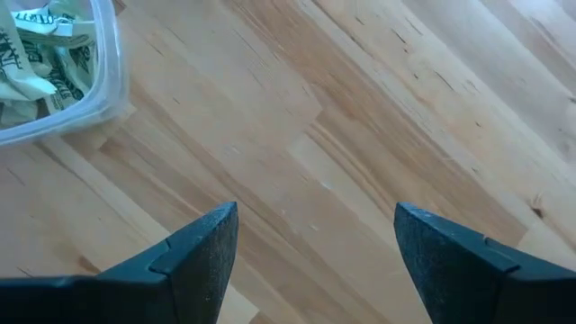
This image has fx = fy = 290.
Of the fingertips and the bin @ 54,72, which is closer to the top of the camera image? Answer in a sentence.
The bin @ 54,72 is nearer the top of the camera image than the fingertips.
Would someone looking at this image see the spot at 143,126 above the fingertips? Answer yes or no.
Yes.
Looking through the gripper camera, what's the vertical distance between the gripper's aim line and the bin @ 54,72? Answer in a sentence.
In the eye-in-hand camera, the up/down gap between the gripper's aim and the bin @ 54,72 is 1.8 inches up.
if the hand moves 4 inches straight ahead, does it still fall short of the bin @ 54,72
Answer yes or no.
No
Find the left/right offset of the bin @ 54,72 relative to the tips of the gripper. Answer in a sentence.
The sideways correction needed to align the end effector with the bin @ 54,72 is 5.9 inches to the left.
